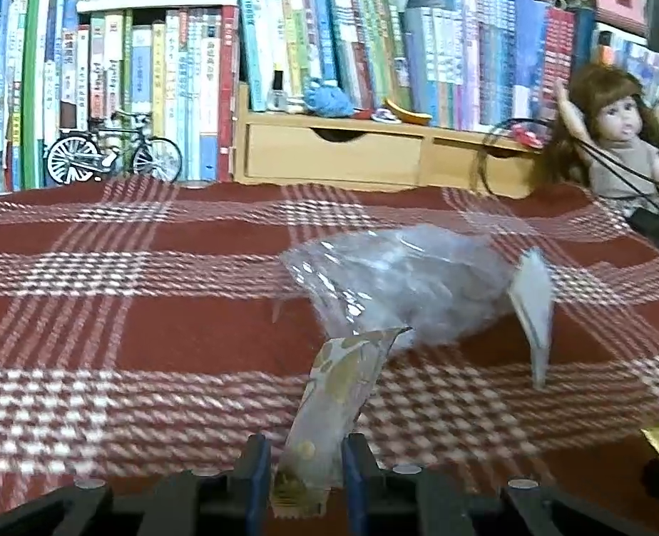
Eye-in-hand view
Along the camera's viewing axis, the cup @ (535, 305) is 30.5 centimetres out.
Measured from the camera, the closer of the spot at pixel (175, 447) and the spot at pixel (566, 431) is the spot at pixel (175, 447).
From the camera's viewpoint, the farther of the spot at pixel (207, 198) and the spot at pixel (63, 337) is the spot at pixel (207, 198).
